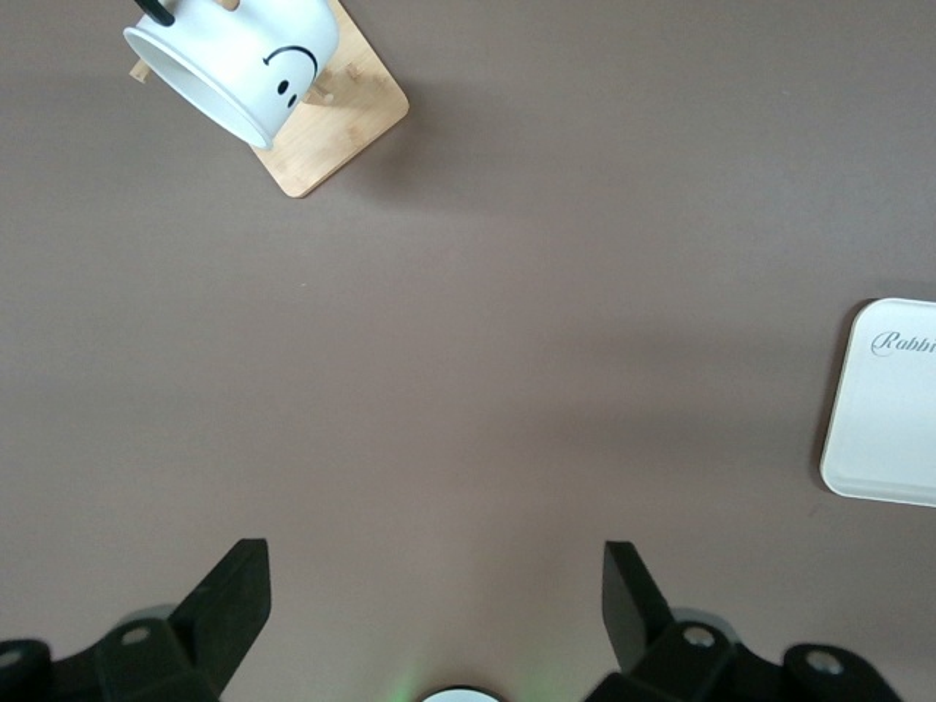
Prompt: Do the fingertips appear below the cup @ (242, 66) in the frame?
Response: yes

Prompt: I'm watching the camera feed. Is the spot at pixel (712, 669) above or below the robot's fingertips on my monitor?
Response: below

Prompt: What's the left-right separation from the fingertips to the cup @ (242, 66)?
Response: left 11.8 cm

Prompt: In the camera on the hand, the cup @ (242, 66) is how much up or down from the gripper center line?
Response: up 20.9 cm

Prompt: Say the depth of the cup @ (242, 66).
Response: ~31.1 cm

